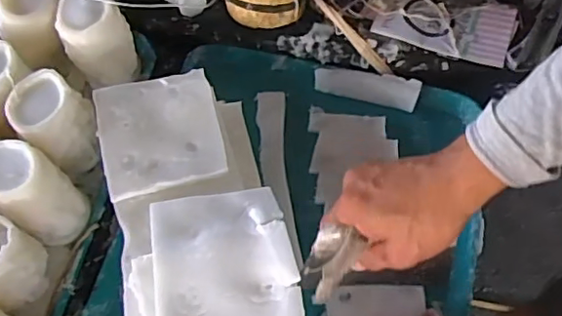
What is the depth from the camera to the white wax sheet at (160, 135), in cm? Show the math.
Opposite edges: (100, 147), (218, 123)
Actual span across the view ≈ 11.6 cm
Apparent span = sqrt((218 - 100)^2 + (147 - 123)^2) = 120 px
Focal length ≈ 570 px
Distance = focal length * actual span / apparent span = 570 * 11.6 / 120 = 55.1 cm
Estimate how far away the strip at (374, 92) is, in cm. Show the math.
Opposite edges: (314, 72), (418, 97)
Actual span across the view ≈ 12.2 cm
Apparent span = sqrt((418 - 314)^2 + (97 - 72)^2) = 107 px
Distance = focal length * actual span / apparent span = 570 * 12.2 / 107 = 65.0 cm
